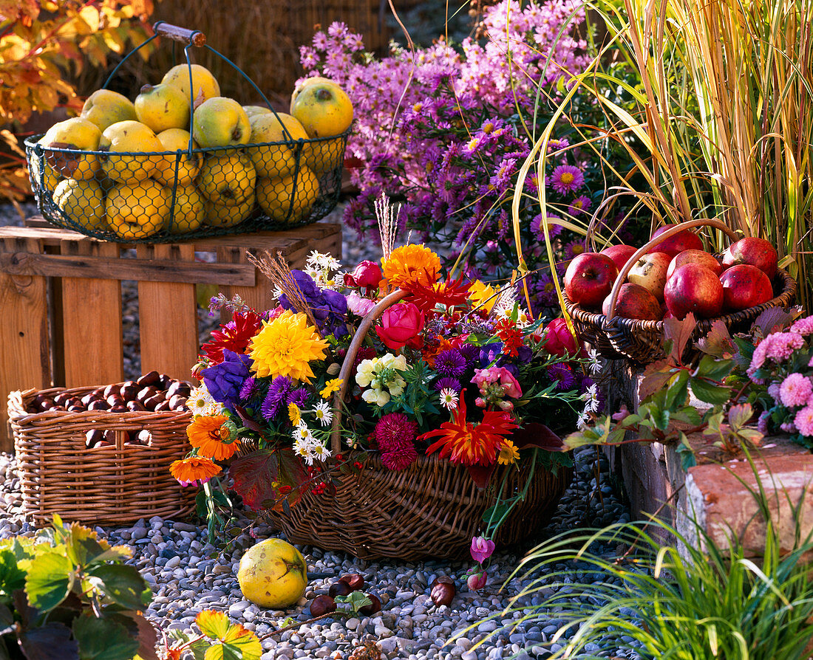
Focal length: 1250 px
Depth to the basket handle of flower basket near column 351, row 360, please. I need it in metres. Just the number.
1.61

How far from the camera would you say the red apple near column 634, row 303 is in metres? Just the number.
1.62

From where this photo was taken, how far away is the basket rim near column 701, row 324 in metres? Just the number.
1.59

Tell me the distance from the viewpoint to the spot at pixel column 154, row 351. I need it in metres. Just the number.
2.13

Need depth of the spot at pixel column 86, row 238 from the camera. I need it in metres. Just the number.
2.12

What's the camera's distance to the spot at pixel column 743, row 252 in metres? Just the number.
1.67

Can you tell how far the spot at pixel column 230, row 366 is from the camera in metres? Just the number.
1.69

